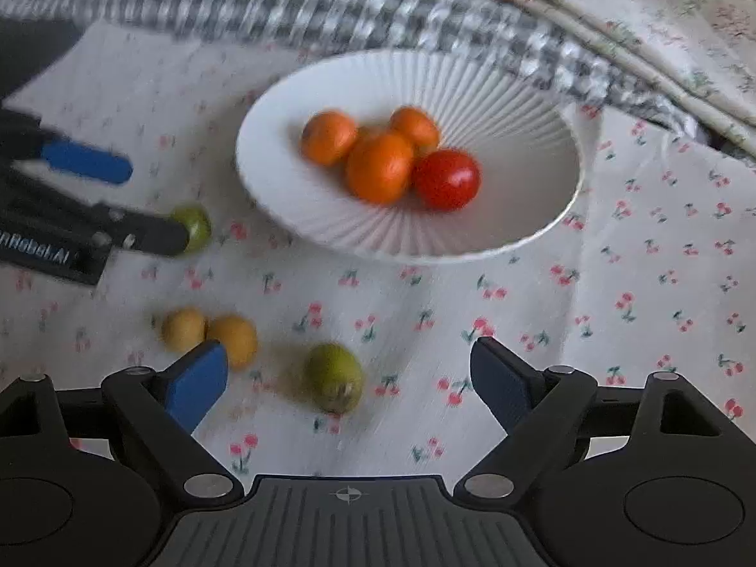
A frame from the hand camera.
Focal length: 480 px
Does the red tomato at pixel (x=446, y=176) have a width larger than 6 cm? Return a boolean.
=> False
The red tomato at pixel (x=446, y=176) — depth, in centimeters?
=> Around 25.8 cm.
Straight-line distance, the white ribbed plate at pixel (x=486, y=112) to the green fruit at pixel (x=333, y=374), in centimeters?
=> Around 22.0 cm.
